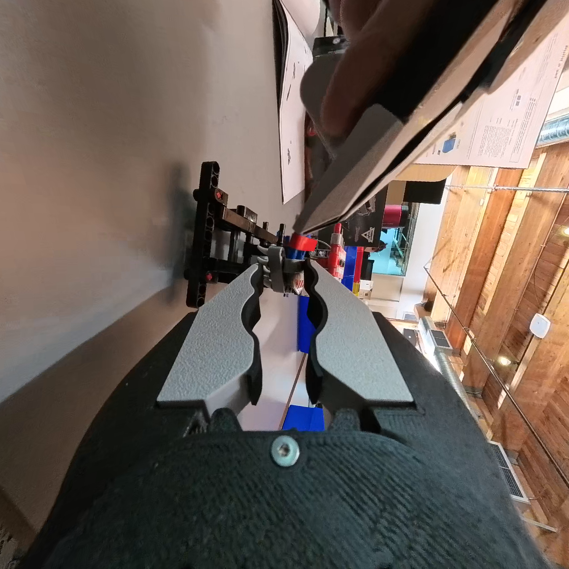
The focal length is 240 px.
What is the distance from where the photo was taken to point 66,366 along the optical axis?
0.09 metres

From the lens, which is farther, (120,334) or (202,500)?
(120,334)

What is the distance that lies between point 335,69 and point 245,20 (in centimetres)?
15.6

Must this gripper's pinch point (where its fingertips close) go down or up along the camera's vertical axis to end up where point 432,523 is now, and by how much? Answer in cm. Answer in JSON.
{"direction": "down", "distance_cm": 5.5}

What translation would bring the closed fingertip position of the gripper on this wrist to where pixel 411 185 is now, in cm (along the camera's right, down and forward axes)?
(83.0, -63.0, 140.8)

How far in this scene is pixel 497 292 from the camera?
401.6 cm

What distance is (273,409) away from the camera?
1.276ft

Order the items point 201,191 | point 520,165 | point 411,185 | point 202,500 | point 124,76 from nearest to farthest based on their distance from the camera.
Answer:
point 202,500 < point 124,76 < point 201,191 < point 520,165 < point 411,185

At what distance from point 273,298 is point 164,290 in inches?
7.91

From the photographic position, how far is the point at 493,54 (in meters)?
0.10

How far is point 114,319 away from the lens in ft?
0.36

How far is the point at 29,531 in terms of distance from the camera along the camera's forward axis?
0.09 meters

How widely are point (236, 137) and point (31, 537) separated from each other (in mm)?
239

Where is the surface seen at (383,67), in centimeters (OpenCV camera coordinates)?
(3.7, -8.0, 8.8)

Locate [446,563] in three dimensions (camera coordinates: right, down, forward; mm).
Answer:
(25, 43, 37)

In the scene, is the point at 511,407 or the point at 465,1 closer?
the point at 465,1

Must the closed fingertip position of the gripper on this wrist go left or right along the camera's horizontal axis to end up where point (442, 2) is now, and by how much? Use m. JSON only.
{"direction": "right", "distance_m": 0.050}

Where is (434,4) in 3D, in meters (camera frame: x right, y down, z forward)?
(0.049, -0.091, 0.078)

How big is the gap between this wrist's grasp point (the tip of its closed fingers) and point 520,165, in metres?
0.74

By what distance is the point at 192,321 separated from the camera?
0.289 ft

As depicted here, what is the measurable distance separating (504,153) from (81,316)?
790 mm

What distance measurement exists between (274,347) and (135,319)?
25.8cm

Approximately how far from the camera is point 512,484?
273.2 centimetres

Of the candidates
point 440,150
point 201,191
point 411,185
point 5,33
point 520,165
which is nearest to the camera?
point 5,33

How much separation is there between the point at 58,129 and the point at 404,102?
12.1 cm

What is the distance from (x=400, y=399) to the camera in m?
0.06
